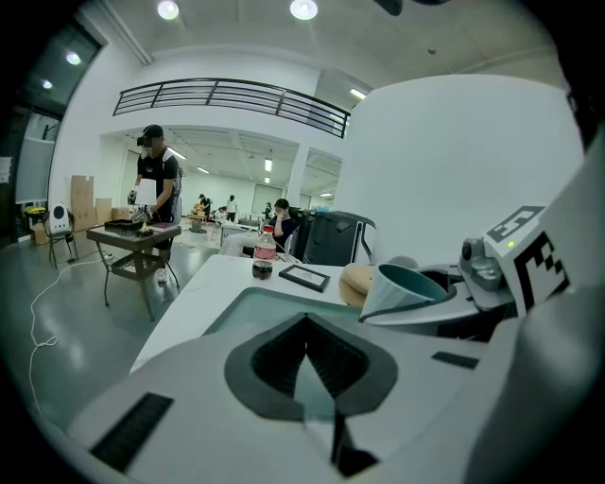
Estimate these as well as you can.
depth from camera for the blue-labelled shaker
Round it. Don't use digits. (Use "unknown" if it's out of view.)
unknown
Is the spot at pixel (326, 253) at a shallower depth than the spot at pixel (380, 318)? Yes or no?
no
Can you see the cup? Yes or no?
yes
